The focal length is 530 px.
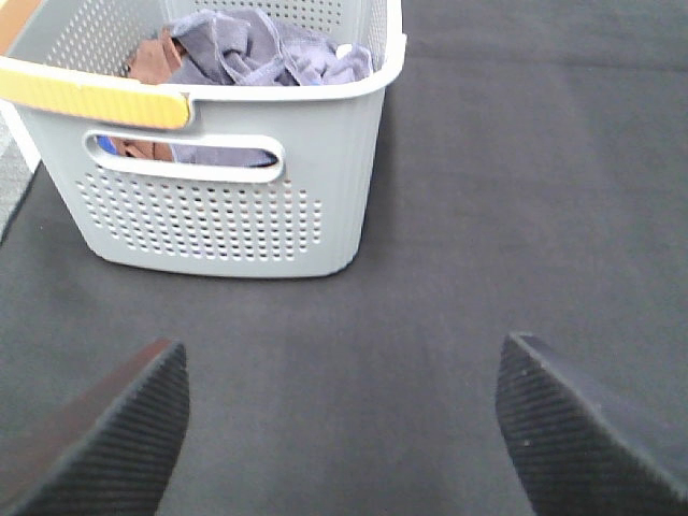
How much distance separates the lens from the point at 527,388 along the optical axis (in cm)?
10.5

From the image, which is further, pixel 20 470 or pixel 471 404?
pixel 471 404

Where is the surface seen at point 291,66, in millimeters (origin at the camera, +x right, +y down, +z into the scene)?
(-51, -172, 543)

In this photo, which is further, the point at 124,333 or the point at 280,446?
the point at 124,333

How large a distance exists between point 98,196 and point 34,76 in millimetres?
102

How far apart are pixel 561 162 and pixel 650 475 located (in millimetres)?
546

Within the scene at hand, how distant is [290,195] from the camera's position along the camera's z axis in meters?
0.357

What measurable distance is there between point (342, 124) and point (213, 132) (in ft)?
0.248

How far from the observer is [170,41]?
528mm

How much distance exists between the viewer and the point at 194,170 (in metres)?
0.336

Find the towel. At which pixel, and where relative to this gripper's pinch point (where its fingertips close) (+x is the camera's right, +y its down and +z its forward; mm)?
[248, 54], offset (-94, -215, 421)

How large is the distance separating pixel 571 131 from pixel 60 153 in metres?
0.515

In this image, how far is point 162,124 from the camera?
29.7 cm

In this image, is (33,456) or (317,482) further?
(317,482)

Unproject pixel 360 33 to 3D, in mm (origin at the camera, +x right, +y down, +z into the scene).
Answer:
(22, -231, 614)

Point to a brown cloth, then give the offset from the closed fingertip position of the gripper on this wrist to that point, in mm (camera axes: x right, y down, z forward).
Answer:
[145,60], offset (-189, -199, 395)

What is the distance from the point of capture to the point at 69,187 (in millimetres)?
370

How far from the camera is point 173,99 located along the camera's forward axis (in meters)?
0.284

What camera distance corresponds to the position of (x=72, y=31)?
43.2 cm
